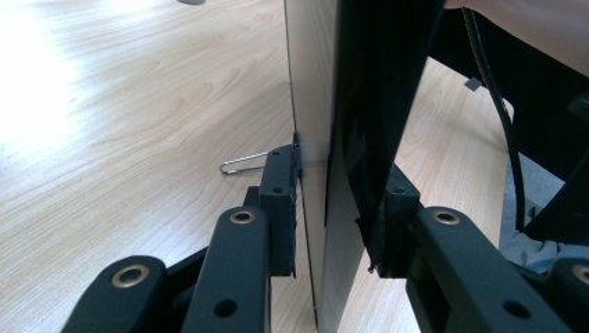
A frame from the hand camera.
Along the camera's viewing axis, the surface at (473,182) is 14.1 inches out.
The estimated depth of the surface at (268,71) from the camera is 15.2 inches.
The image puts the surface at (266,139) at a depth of 12.2 inches.
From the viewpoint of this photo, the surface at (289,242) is 3.3 inches away.
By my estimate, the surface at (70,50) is 12.4 inches from the camera.
